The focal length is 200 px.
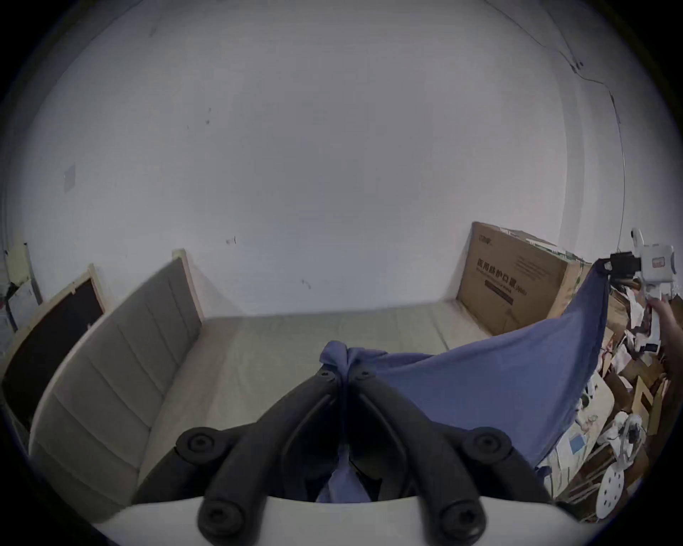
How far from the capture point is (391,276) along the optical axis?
40.00 inches

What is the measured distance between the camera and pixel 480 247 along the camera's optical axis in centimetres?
95.3

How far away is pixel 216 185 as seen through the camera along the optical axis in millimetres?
703

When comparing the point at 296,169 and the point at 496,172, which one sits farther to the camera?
the point at 496,172

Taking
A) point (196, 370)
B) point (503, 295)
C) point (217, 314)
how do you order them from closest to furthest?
point (196, 370) → point (503, 295) → point (217, 314)

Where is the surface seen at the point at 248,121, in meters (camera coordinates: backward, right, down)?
(-0.616, -0.384, -0.625)

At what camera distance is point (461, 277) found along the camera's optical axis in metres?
1.104

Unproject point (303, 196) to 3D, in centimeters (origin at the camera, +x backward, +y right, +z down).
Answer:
(-79.4, -15.7, -32.4)

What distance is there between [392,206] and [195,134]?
95.6 cm

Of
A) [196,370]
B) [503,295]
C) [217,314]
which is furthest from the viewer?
[217,314]

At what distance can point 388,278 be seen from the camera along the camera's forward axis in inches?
40.03

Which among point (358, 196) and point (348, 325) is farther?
point (348, 325)

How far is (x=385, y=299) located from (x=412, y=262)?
0.240 meters

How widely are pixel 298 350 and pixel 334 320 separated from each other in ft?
0.830

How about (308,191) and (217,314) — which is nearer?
(308,191)

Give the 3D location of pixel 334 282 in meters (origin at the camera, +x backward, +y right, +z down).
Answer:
(-0.977, -0.033, 0.040)

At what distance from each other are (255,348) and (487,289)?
3.856 feet

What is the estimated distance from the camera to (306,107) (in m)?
0.632

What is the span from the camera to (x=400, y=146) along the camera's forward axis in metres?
0.755

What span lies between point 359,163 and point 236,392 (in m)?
0.996

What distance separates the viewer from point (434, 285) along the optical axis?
1087mm

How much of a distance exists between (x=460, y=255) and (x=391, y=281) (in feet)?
1.465

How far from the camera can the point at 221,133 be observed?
0.613 metres
